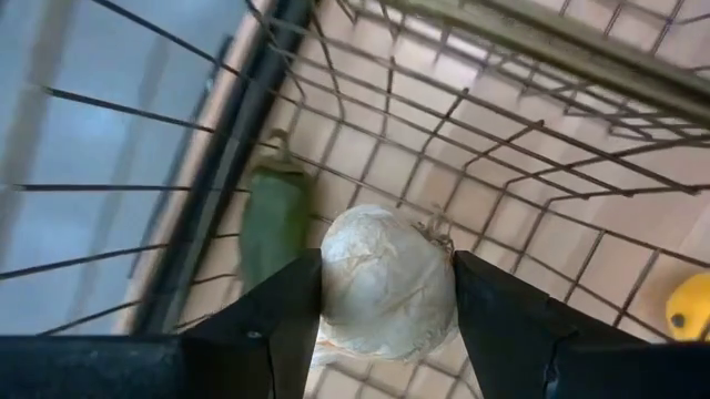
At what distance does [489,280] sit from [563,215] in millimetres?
150

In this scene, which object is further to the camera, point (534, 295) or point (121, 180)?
point (121, 180)

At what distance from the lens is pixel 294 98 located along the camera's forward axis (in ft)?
0.693

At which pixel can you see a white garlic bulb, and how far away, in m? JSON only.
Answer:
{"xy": [387, 282], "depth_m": 0.093}

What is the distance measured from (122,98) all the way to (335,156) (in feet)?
0.454

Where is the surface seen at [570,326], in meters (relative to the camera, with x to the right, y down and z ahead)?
(0.037, 0.021, 0.061)

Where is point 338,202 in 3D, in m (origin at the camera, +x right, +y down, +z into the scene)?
(-0.012, 0.000, 0.218)

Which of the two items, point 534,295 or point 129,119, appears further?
point 129,119

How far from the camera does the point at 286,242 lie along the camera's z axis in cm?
19.0

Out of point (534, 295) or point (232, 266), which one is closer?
point (534, 295)

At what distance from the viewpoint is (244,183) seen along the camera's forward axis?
21.7 cm

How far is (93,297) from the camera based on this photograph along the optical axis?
238 mm

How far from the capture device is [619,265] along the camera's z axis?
0.203 m

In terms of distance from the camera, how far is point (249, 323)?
6.3 centimetres

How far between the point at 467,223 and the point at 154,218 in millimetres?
192

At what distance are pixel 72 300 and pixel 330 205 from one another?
0.190 metres

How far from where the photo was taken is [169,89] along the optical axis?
0.216 metres

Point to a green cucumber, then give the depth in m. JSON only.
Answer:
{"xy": [273, 223], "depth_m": 0.187}

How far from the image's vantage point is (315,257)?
0.320 feet
